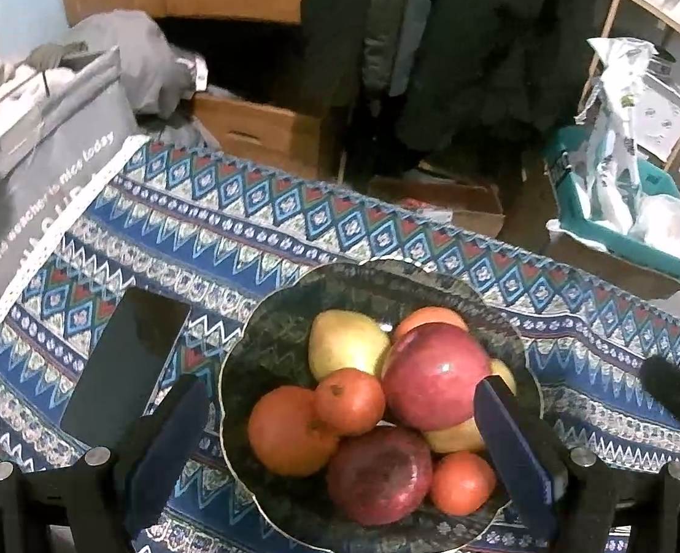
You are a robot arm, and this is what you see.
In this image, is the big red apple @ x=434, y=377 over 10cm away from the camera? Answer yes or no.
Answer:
yes
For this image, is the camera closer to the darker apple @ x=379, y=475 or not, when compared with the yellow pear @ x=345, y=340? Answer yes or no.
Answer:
yes
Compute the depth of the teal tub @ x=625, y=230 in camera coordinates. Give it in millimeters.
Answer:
512mm
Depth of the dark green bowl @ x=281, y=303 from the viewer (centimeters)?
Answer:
31.3cm
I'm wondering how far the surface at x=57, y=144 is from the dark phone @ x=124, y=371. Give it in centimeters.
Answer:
28.4cm
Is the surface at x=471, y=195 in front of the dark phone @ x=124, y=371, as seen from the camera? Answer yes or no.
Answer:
no
